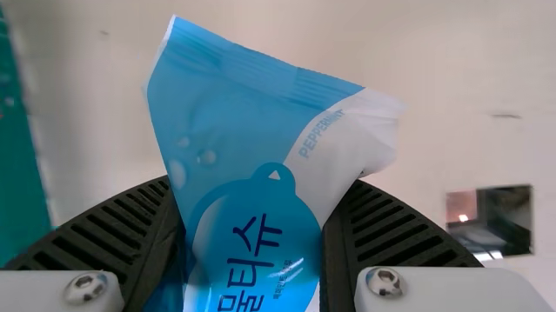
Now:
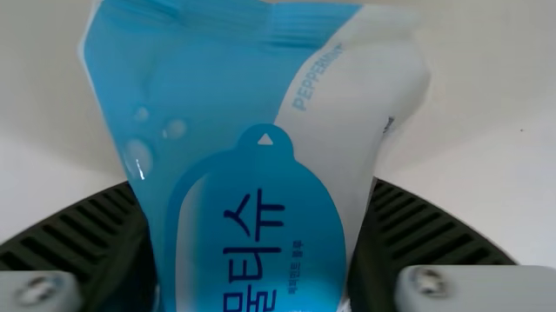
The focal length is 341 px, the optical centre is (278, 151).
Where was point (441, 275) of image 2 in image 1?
on the gripper
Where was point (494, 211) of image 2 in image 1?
out of view
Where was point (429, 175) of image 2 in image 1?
out of view
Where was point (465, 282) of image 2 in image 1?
on the gripper
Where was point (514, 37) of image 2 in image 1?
out of view
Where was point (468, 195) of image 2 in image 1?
out of view
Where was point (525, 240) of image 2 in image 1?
out of view
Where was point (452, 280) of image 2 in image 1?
on the gripper
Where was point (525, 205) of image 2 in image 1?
out of view
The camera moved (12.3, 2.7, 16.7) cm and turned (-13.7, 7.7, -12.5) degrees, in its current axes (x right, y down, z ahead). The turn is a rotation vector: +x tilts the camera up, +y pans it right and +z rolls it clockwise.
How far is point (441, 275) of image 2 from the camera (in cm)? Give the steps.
Match in image 1: it moves with the camera, so can't triangulate
Estimated depth ~ 6.8 cm
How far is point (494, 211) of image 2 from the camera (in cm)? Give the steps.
Match in image 1: out of view, so can't triangulate
Estimated depth ~ 15.7 cm
